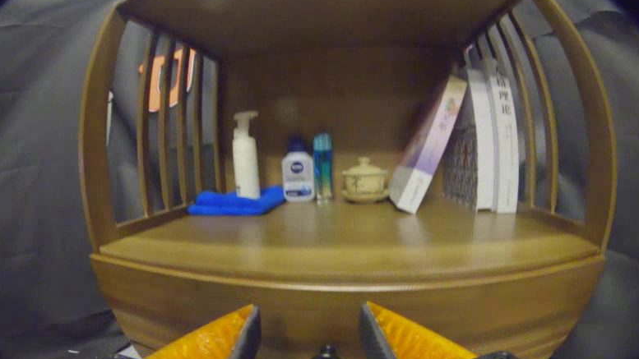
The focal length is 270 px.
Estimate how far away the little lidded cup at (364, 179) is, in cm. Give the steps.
Real span ≈ 7.8 cm
Opposite edges: (342, 179), (387, 179)
Span in pixels = 387 - 342 = 45 px
Distance = focal length * real span / span in pixels = 270 * 7.8 / 45 = 46.8 cm
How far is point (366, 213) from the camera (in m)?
0.373
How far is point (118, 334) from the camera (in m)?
0.787
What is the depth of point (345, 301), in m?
0.166
